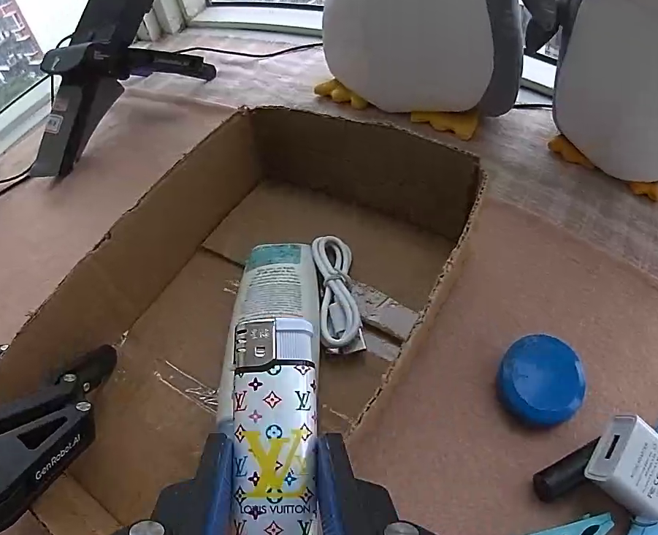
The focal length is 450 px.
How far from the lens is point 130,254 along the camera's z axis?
0.247 m

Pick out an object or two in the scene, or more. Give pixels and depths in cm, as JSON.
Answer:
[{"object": "cardboard box", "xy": [447, 270], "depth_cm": 18.7}, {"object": "lighter", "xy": [275, 467], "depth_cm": 10.1}, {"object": "pink cloth", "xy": [461, 469], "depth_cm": 19.6}, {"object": "blue round lid", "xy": [542, 379], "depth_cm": 20.6}, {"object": "white charger", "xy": [637, 467], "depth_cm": 15.4}]

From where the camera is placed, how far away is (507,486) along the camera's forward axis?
18.8 centimetres

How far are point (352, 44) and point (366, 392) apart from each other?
10.99 inches

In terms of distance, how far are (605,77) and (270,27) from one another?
1.335ft

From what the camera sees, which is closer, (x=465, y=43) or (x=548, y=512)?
(x=548, y=512)

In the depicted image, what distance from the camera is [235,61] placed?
48.9cm

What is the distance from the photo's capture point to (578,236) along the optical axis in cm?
27.8

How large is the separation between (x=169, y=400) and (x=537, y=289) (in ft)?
0.738

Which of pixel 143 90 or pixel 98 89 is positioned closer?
pixel 98 89

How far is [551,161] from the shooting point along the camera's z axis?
0.331 metres

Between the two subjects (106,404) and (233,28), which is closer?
(106,404)

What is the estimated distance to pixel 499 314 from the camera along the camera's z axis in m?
0.247

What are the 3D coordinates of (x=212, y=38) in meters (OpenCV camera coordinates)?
(-0.147, -0.317, 0.545)

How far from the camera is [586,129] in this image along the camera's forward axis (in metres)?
0.296

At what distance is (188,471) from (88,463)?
6.4 cm

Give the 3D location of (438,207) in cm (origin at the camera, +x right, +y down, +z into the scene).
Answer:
(6.7, -3.7, 26.7)

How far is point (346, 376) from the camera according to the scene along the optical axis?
22.8 cm
